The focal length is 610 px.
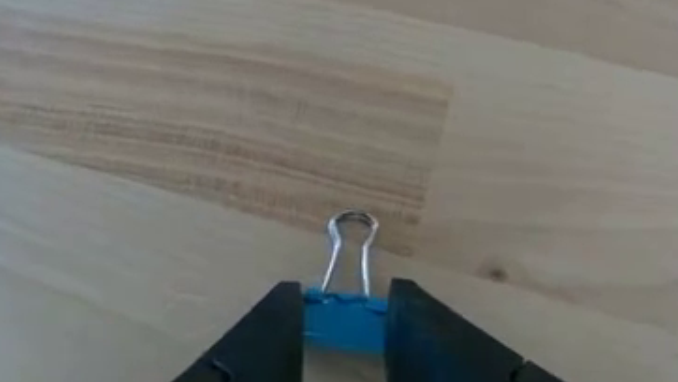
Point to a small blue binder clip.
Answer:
[341, 319]

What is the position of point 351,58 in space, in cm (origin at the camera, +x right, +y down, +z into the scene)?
(0.2, -2.4, 11.0)

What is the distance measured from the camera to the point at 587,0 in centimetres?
11.2

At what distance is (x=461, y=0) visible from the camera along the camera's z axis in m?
0.11

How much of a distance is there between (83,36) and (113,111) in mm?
16

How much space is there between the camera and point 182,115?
0.11m

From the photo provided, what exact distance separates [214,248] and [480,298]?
4.6 cm

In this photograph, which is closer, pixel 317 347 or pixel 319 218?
pixel 317 347

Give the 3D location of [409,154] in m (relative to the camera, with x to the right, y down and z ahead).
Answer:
(0.012, -0.006, 0.107)

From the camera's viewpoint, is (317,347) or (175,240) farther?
(175,240)

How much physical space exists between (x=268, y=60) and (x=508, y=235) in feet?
0.17

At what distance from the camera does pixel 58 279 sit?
0.340 feet

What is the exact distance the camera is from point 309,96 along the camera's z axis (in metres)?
0.11

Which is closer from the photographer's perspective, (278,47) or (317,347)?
(317,347)

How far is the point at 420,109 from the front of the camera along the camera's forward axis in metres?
0.11

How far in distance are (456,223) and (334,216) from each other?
2.1 cm

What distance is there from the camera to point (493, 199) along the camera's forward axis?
0.347 ft

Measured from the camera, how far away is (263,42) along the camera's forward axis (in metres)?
0.11
